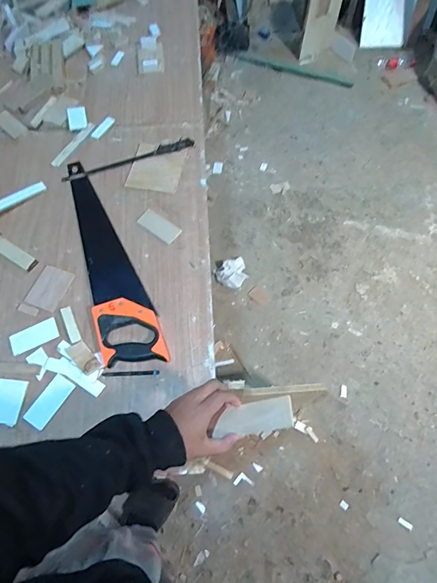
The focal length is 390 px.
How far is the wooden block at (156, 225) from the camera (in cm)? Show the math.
Edge pixels: (141, 215), (176, 238)
Real span across the view ≈ 9.1 cm
Apparent span = √((176 − 141)² + (238 − 215)²) = 42 px
Distance from the camera = focal length × real span ÷ apparent span = 390 × 9.1 ÷ 42 = 84.5 cm
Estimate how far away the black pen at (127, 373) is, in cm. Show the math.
Edge pixels: (101, 375), (159, 372)
Real span across the view ≈ 10.5 cm
Apparent span = √((159 − 101)² + (375 − 372)²) = 58 px
Distance from the camera = focal length × real span ÷ apparent span = 390 × 10.5 ÷ 58 = 70.6 cm
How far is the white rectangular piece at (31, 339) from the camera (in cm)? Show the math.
Edge pixels: (10, 347), (57, 326)
Real span across the view ≈ 9.6 cm
Apparent span = √((57 − 10)² + (347 − 326)²) = 51 px
Distance from the camera = focal length × real span ÷ apparent span = 390 × 9.6 ÷ 51 = 73.4 cm
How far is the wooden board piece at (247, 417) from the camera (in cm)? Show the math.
Edge pixels: (214, 426), (293, 413)
Real span across the view ≈ 11.6 cm
Apparent span = √((293 − 214)² + (426 − 413)²) = 80 px
Distance from the camera = focal length × real span ÷ apparent span = 390 × 11.6 ÷ 80 = 56.5 cm
